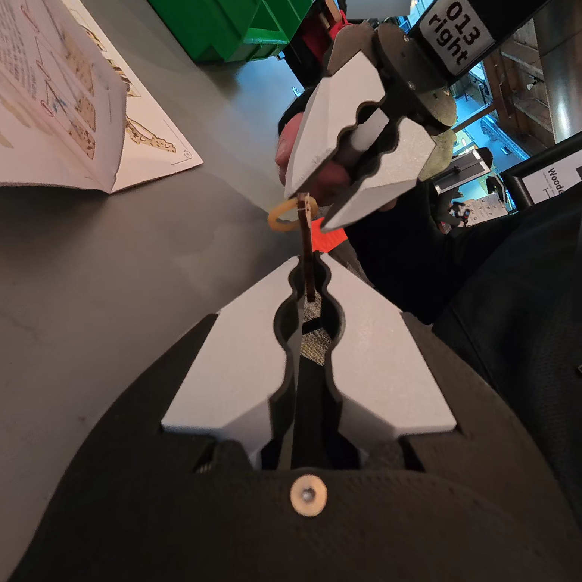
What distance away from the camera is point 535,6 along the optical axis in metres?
0.138

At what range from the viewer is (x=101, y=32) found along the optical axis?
0.659 ft

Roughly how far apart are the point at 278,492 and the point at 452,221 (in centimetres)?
269.9

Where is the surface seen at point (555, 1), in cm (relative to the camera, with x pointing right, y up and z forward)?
(280.1, 305.9, 293.4)

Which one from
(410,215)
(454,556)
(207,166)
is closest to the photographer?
(454,556)

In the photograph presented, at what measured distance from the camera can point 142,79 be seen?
8.52 inches

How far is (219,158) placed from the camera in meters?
0.253

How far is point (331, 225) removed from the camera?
0.412 ft

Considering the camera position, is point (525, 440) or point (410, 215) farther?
point (410, 215)

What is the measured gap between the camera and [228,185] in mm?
247

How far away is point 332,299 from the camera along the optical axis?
0.100m

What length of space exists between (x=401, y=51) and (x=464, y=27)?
3.6 centimetres

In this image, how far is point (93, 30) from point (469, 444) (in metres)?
0.288

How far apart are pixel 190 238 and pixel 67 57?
100 mm

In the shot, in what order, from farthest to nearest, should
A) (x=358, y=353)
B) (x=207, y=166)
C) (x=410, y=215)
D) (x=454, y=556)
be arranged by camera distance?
1. (x=410, y=215)
2. (x=207, y=166)
3. (x=358, y=353)
4. (x=454, y=556)

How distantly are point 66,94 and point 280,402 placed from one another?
141 millimetres

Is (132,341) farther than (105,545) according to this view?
Yes

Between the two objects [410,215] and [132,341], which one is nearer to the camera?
[132,341]

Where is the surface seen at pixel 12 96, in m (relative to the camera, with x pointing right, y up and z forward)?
(-0.110, 0.077, 0.126)

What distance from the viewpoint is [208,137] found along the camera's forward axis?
0.831ft

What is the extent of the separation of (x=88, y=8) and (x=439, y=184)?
201.5 centimetres

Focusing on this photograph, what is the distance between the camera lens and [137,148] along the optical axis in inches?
7.26

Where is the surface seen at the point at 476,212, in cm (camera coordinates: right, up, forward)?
(169.0, 71.5, 259.4)
